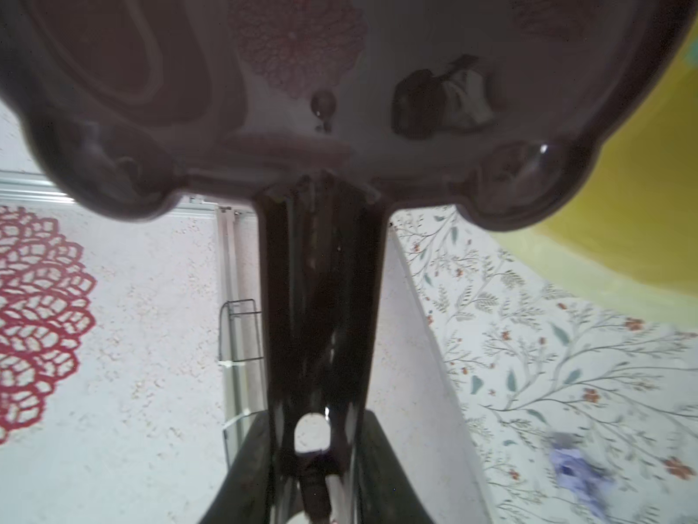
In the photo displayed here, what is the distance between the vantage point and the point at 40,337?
34.4 cm

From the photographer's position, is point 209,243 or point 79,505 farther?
point 209,243

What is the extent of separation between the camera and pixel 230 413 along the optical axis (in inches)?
15.50

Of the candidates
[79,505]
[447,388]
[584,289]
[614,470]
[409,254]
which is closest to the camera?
[584,289]

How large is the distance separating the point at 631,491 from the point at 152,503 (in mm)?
538

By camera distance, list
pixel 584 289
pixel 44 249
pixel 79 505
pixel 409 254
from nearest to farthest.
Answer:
1. pixel 584 289
2. pixel 79 505
3. pixel 44 249
4. pixel 409 254

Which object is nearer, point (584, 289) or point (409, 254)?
point (584, 289)

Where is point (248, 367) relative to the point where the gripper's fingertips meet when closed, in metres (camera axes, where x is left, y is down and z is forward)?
(0.139, 0.096, 0.330)

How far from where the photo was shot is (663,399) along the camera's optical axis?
32.9cm

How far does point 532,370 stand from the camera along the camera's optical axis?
1.407 ft

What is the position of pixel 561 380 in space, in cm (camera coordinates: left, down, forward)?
(-26.2, 13.8, 40.1)

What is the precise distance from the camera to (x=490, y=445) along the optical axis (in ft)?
1.58

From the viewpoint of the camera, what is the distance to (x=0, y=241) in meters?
0.36

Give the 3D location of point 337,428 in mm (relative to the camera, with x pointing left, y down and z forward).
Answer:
(4, 45, 85)

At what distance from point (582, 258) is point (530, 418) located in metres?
0.38

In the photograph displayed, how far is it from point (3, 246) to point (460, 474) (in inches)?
31.45

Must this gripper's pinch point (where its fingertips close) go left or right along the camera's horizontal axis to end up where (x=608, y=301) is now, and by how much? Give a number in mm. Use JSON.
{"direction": "right", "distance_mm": 128}

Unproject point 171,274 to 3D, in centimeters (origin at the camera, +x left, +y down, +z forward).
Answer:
(29.6, 2.0, 45.6)

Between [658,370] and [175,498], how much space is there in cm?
55.1

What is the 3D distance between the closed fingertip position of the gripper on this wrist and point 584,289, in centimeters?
14.1

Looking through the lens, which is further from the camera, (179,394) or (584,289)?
(179,394)

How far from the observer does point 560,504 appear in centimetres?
40.2

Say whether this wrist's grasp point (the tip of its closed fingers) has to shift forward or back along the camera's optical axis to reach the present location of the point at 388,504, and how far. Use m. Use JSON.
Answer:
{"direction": "back", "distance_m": 0.034}

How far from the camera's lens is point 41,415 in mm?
315

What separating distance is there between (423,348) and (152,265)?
516mm

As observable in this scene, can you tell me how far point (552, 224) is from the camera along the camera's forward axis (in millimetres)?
156

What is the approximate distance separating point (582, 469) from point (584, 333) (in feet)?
0.47
